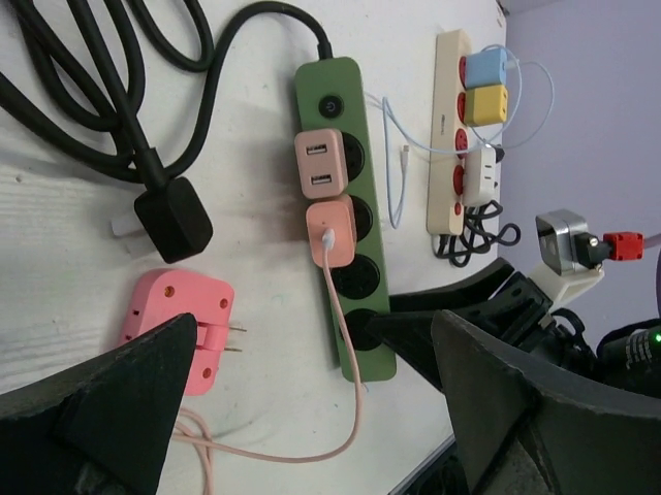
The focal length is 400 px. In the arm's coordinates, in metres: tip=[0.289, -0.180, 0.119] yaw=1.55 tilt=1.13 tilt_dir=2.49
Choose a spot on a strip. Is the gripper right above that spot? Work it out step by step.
Strip: pixel (373, 237)
Spot straight below the gripper: (174, 294)
Offset right in the picture ≈ 0.141 m
Offset up in the picture ≈ 0.031 m
Picture right, in the arm's axes = (cos(yaw), sin(yaw)) = (cos(1.55), sin(1.55)) = (0.021, 1.000)
Picture up, in the arm's axes = (-sin(yaw), cos(yaw)) = (-1.000, 0.021)
Move = offset right × picture right + offset up × picture up = 0.141 × (0.021, 1.000) + 0.031 × (-1.000, 0.021) = (-0.028, 0.142) m
Target = tip + move = (0.289, -0.180) + (-0.028, 0.142) = (0.261, -0.038) m
Length of the move = √((-0.028)² + 0.142²) = 0.145 m
Lined up (within 0.02 m)? 0.145 ≥ 0.02, so no
